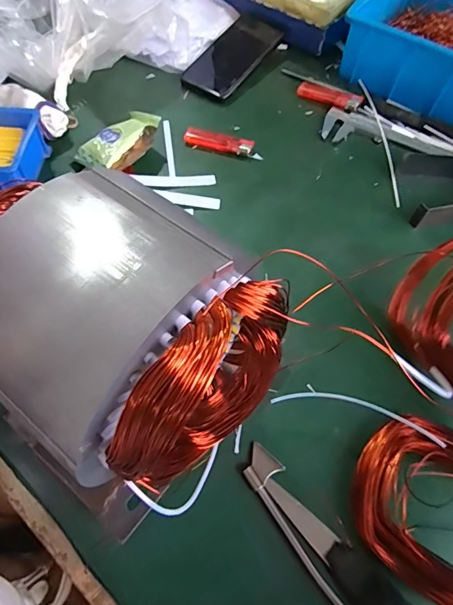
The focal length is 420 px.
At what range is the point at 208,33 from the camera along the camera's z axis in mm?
595

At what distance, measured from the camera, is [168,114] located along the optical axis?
0.54 meters

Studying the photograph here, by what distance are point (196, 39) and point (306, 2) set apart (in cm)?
15.4

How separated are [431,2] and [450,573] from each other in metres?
0.68

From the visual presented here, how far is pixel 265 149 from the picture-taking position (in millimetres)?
511

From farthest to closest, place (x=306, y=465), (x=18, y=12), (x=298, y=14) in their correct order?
(x=298, y=14) → (x=18, y=12) → (x=306, y=465)

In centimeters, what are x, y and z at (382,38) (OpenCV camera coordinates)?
(18.6, -31.8, 50.3)

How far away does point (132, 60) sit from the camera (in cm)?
58.6

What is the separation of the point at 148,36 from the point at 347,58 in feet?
0.90

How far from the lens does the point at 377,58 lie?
1.735ft

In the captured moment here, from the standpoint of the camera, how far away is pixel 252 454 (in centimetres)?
33.9

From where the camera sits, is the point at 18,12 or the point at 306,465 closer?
the point at 306,465

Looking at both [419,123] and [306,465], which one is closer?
[306,465]

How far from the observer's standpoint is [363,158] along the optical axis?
0.51 m

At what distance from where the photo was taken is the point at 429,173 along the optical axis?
48.2cm

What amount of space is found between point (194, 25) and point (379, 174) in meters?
0.35

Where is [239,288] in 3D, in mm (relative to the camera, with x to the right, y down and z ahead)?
(6, -8, 217)

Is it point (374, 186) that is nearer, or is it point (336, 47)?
point (374, 186)

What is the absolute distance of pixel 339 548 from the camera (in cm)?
30.9

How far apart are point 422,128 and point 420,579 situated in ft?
1.57

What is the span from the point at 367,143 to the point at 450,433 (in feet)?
1.14

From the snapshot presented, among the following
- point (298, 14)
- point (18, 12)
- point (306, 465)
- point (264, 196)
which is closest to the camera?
point (306, 465)

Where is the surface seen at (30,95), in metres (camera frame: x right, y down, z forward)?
(-0.228, -0.240, 0.464)
